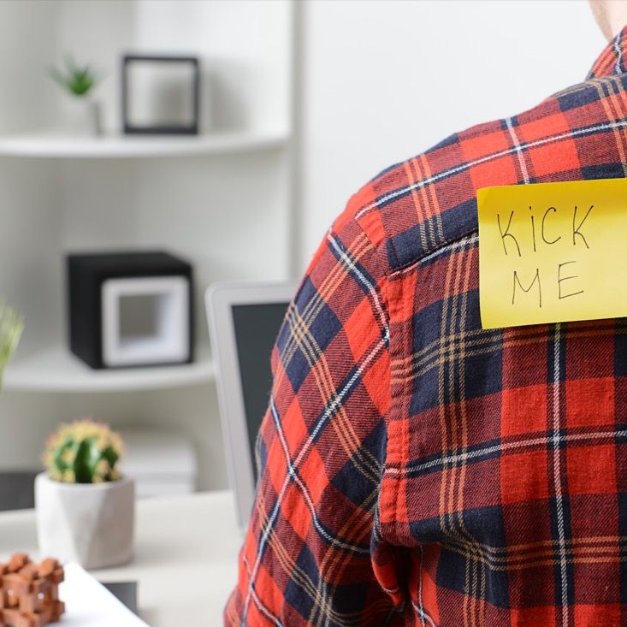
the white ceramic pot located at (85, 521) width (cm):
8.1
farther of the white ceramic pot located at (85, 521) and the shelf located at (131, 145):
shelf
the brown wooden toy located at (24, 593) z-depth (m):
1.213
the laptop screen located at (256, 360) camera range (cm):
145.9
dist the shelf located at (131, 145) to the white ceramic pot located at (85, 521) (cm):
102.1
